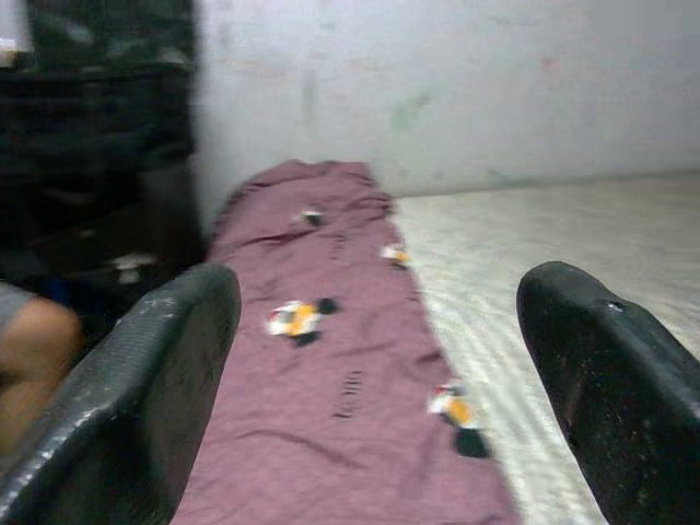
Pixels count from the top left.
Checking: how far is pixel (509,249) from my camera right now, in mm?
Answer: ~1015 millimeters
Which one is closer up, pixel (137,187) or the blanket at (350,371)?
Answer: the blanket at (350,371)
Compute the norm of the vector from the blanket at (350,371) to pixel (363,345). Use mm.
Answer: ~64 millimeters
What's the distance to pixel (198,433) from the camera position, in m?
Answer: ~0.080 meters
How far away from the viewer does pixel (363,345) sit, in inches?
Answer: ~27.8 inches
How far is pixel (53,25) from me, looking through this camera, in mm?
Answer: ~1129 millimeters
